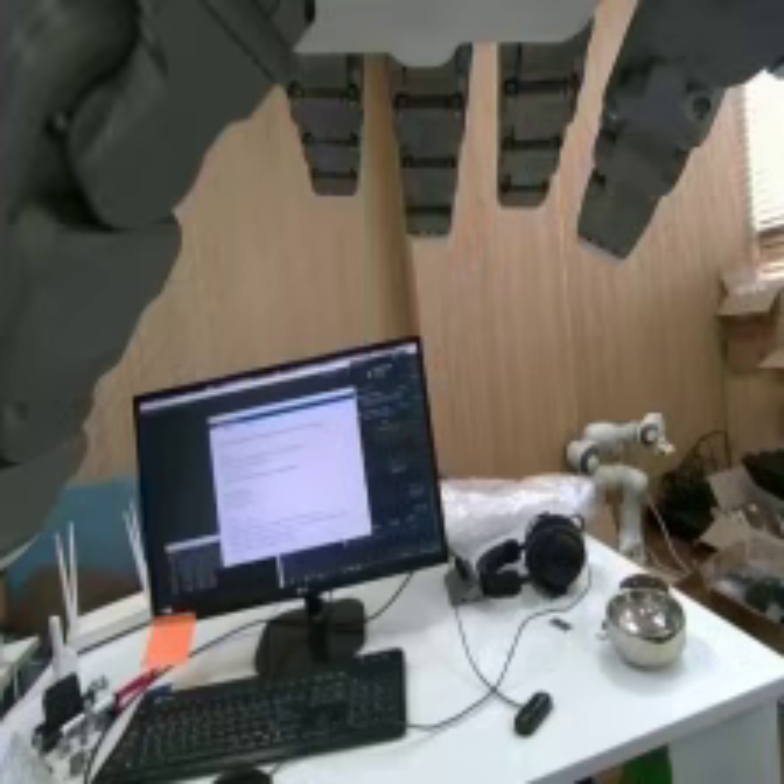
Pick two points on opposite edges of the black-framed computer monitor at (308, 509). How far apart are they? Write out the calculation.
True size ≈ 54.1 cm
Edge pixels: (146, 532), (437, 492)
Size in the image = √((437 - 146)² + (532 - 492)²) = 294 px
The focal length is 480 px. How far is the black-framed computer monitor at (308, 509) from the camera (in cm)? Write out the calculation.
Distance = focal length · true size / size in the image = 480 · 54.1 / 294 = 88.3 cm
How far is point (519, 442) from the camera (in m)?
2.656
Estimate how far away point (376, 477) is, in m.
0.900
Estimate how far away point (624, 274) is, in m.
2.909
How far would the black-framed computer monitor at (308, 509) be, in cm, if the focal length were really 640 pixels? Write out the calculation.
Distance = focal length · true size / size in the image = 640 · 54.1 / 294 = 117.8 cm
